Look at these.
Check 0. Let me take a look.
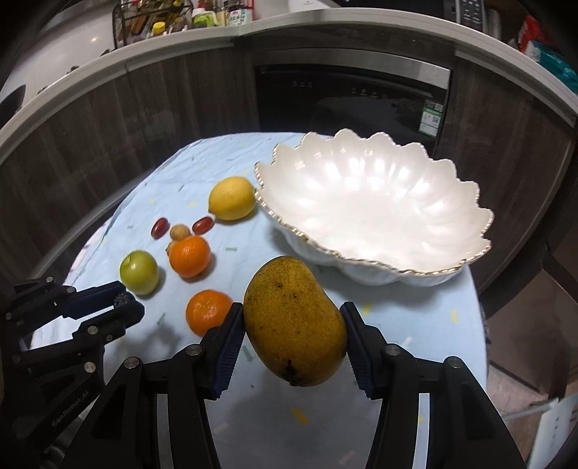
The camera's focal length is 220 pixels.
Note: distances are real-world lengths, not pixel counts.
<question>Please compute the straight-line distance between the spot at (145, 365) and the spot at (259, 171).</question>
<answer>8.7 inches.</answer>
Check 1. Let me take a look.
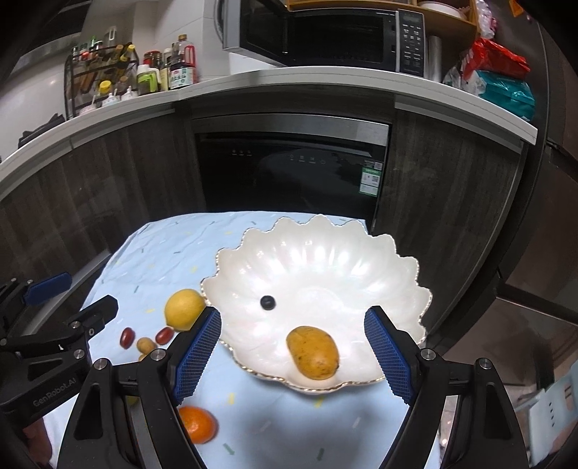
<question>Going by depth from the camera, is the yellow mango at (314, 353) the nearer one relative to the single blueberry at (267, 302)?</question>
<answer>Yes.</answer>
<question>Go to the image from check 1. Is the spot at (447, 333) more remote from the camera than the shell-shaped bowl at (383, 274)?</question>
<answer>Yes.</answer>
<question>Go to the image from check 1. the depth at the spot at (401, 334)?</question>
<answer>3.3 inches.</answer>
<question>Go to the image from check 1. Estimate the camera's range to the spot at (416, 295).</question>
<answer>9.7 inches.</answer>
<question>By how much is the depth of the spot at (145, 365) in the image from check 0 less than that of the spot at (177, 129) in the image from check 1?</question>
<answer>20.5 inches.</answer>
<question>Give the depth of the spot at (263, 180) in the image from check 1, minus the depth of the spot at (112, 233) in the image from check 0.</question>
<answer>13.3 inches.</answer>
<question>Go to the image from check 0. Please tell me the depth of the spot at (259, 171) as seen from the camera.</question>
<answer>9.4 inches.</answer>
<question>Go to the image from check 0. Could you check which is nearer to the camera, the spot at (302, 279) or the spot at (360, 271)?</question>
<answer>The spot at (302, 279).</answer>
